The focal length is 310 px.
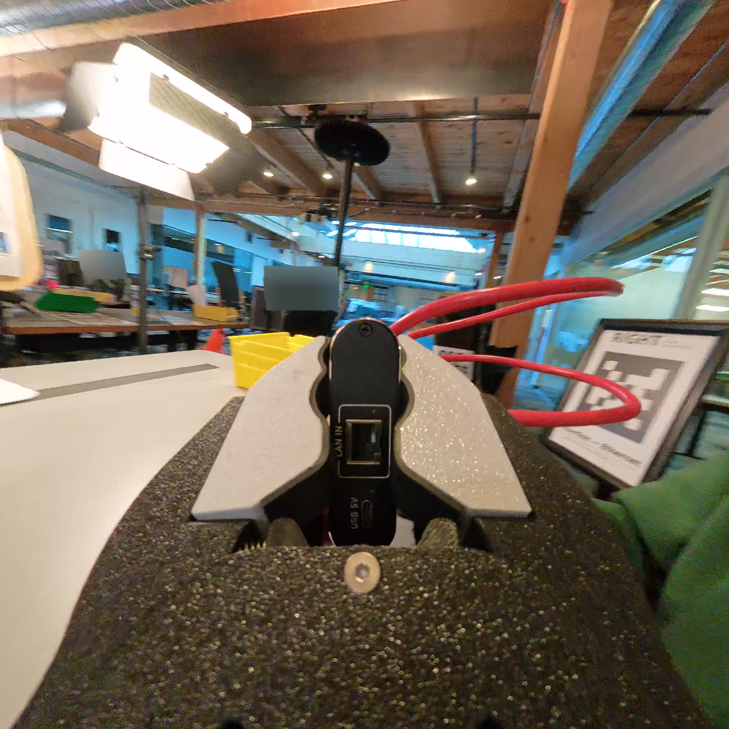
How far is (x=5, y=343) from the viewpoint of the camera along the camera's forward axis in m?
1.283

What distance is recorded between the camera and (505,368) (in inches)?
61.53

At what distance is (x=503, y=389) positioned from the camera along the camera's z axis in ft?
5.605

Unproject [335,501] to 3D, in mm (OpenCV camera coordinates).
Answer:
(-9, 43, 97)

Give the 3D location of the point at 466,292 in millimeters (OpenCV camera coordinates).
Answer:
(45, -32, 135)

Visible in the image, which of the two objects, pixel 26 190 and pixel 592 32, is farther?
pixel 592 32

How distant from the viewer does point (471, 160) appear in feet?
14.994

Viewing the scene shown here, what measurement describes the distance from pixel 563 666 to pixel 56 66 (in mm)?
5015

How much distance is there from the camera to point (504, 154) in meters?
4.279

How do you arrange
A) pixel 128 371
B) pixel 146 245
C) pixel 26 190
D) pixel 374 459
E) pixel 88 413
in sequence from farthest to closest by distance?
pixel 146 245 > pixel 128 371 > pixel 26 190 > pixel 88 413 > pixel 374 459

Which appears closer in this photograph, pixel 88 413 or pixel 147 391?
pixel 88 413

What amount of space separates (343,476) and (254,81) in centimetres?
317.2

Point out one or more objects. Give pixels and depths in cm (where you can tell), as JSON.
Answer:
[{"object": "wooden post", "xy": [544, 197], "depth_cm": 155.6}, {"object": "framed marker sign", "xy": [659, 380], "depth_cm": 51.6}, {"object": "red ethernet cord", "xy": [572, 418]}, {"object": "black switch", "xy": [363, 434], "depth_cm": 9.7}, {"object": "yellow bin", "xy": [264, 355], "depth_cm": 59.5}, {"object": "green sleeve", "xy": [690, 552], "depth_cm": 25.6}]

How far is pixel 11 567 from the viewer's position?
0.670 feet

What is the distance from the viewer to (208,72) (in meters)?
2.412

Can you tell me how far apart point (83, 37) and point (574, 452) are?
14.249ft

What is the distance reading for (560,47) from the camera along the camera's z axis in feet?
5.039

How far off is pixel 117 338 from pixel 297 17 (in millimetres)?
2439
